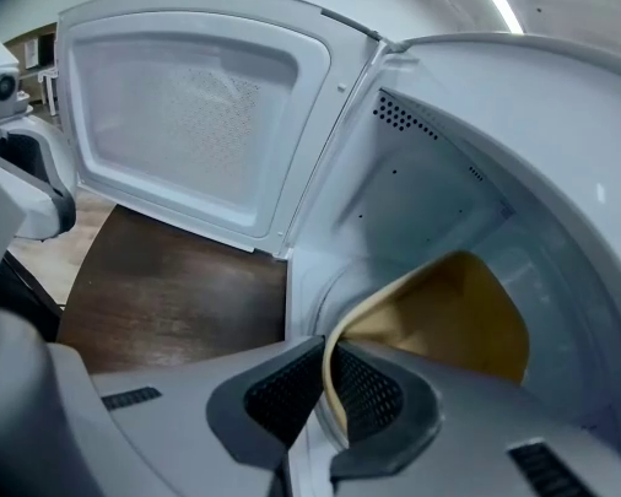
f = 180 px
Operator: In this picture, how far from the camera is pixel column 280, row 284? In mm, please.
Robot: 235 millimetres.
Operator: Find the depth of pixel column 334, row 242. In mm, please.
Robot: 220 millimetres.
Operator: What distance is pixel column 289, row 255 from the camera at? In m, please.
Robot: 0.229 metres.
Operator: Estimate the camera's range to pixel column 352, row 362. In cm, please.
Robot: 8.9 centimetres.
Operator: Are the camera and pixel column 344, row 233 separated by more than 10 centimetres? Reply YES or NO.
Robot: YES.
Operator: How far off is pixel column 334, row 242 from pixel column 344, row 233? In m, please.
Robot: 0.016 metres.
